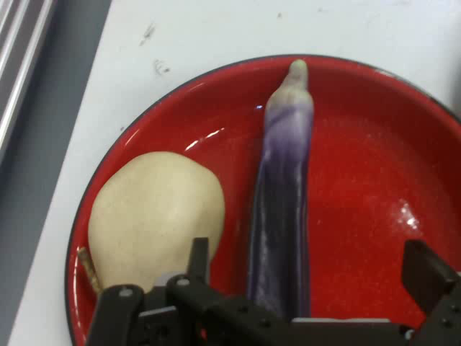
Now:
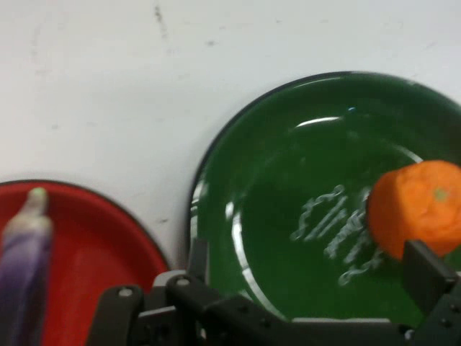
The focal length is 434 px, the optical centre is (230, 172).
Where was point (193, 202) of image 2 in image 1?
out of view
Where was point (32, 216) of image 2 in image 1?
[298, 89]
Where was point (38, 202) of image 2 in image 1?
[301, 75]
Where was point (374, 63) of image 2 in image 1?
out of view
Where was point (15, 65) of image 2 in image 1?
out of view
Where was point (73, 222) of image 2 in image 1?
[327, 106]
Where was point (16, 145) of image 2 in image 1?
[238, 36]
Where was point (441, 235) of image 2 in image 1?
out of view
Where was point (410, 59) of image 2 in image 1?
out of view
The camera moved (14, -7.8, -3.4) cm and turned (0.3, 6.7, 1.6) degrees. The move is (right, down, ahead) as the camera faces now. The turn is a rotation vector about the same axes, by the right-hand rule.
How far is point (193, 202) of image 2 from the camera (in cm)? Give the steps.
Same point in image 1: out of view, so can't triangulate
Depth ≈ 29.4 cm
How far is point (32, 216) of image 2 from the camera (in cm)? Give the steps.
Same point in image 1: (298, 89)
Lens distortion: small
With the camera's turn undone = (298, 89) rotated by (-0.3, -6.7, -1.6) degrees = (244, 91)
Disparity in x = 244 - 32 = 212 px
Pixels from centre = 244 - 230 = 14 px
Depth = (focal length * move right - pixels from centre * move ahead) / disparity = (434 * 14 - 14 * (-3.4)) / 212 = (6076 - (-47.6)) / 212 = 6123.6 / 212 = 28.9 cm
